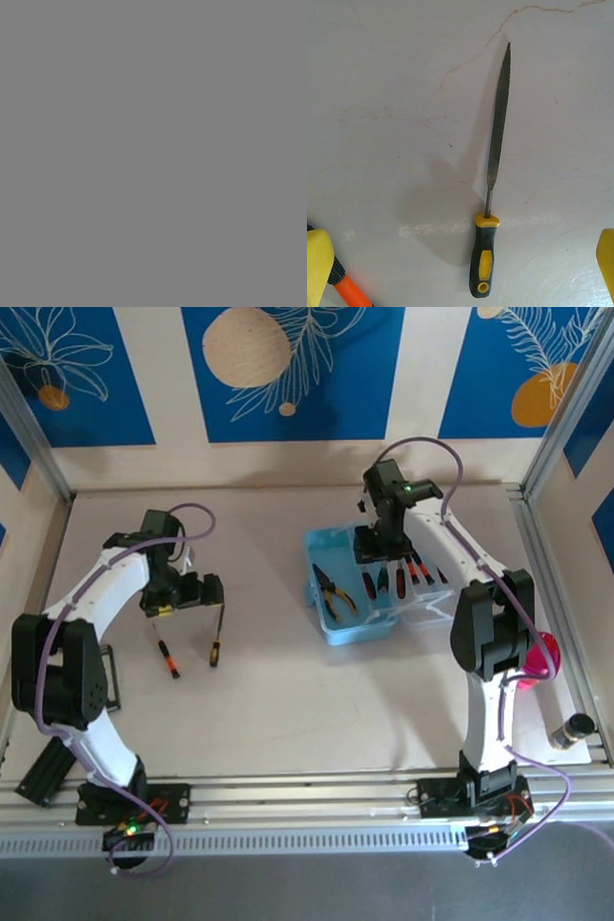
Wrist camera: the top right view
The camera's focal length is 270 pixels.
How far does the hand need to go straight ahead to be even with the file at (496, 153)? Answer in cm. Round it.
Close to 9 cm.
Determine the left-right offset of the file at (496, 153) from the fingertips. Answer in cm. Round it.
Roughly 2 cm right for the file at (496, 153).
